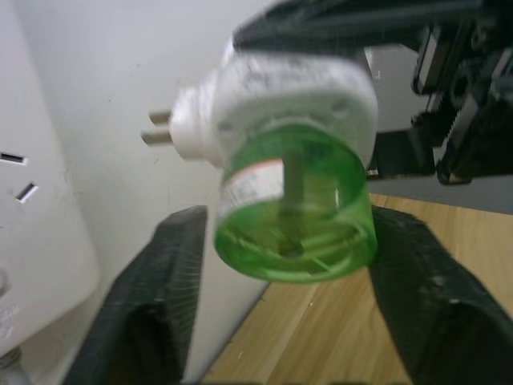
The width across the green liquid bottle at (294, 216) works out to 38mm.
The green liquid bottle at (294, 216) lies at roughly 73mm from the camera.
